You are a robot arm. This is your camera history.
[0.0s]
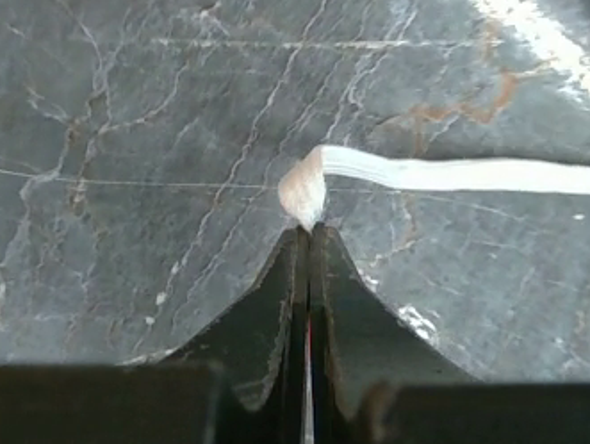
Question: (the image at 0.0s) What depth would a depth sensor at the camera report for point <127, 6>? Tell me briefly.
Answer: Somewhere near 17.2 cm.

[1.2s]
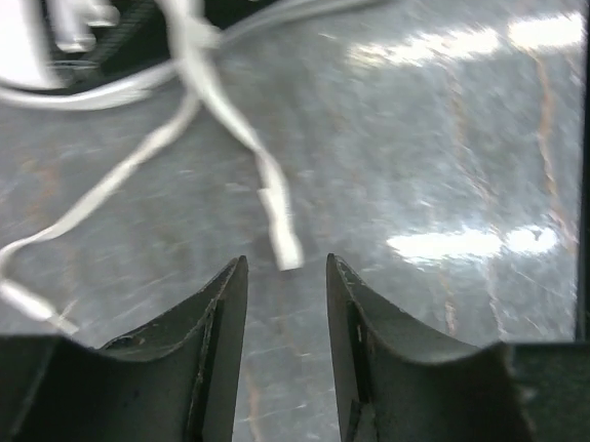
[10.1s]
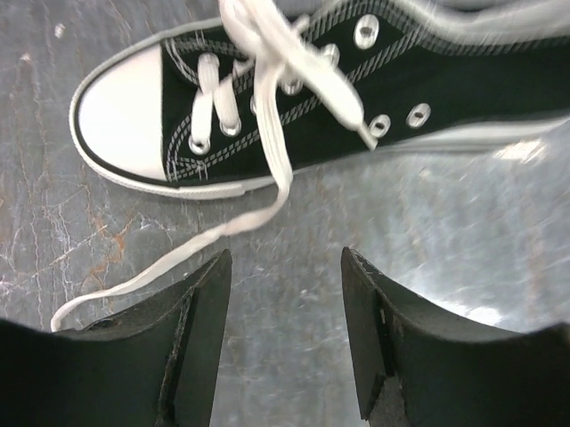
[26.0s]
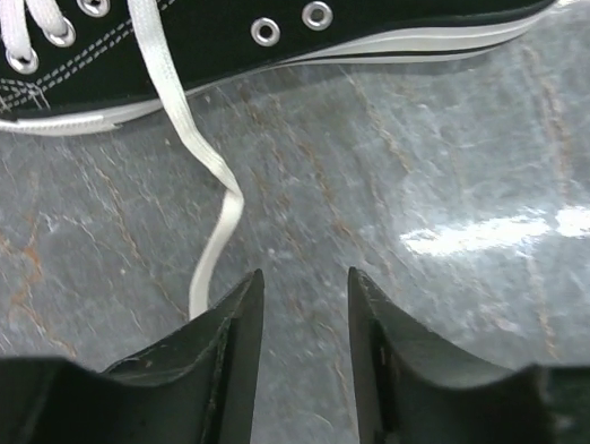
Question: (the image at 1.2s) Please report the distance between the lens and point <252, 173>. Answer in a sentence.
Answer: It's about 22.3 cm away.

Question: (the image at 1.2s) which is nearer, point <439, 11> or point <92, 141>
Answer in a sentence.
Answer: It's point <439, 11>.

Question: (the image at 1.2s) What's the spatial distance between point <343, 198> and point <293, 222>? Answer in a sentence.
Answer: It's about 3.0 cm.

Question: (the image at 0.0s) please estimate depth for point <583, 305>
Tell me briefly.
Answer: About 21.1 cm from the camera.

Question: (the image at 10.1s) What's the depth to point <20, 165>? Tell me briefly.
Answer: Around 21.5 cm.

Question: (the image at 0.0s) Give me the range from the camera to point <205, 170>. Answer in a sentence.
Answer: I'd say 18.7 cm.

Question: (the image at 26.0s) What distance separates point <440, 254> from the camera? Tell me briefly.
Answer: Approximately 18.4 cm.

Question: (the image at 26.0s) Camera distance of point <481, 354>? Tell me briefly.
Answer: Roughly 19.0 cm.

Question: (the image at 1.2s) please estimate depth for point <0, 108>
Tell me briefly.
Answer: About 23.6 cm from the camera.

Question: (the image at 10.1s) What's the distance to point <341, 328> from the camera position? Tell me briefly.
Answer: 19.7 cm from the camera.

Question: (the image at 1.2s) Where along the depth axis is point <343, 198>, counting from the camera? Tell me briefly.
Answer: 21.9 cm, roughly.

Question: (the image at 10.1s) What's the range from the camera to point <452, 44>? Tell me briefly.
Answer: About 13.7 cm from the camera.

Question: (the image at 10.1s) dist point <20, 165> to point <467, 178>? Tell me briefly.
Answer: Somewhere around 26.6 cm.

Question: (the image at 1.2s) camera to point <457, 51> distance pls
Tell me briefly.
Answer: 20.0 cm or so.

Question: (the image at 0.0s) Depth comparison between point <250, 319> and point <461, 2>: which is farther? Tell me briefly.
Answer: Point <461, 2>, by depth.

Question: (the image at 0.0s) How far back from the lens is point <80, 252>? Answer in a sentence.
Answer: That's 19.1 cm.

